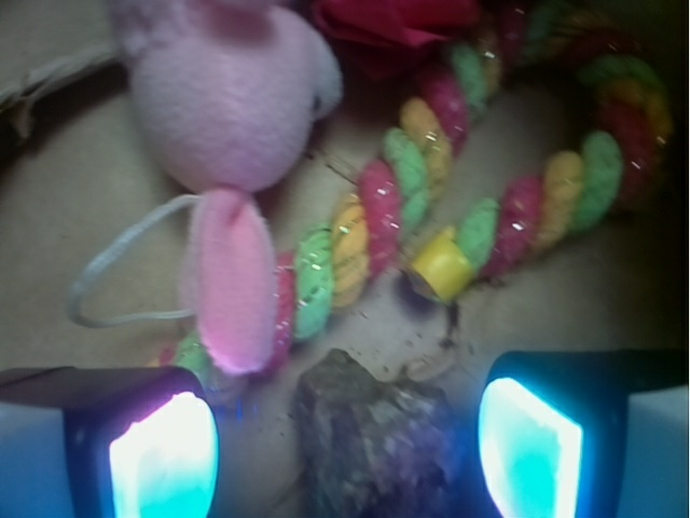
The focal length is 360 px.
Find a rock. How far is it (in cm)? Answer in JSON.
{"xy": [382, 442], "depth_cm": 5.4}
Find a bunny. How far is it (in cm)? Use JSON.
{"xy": [233, 78], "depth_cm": 5.3}
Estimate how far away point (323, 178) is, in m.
0.091
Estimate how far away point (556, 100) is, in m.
0.098
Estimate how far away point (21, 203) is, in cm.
7.8
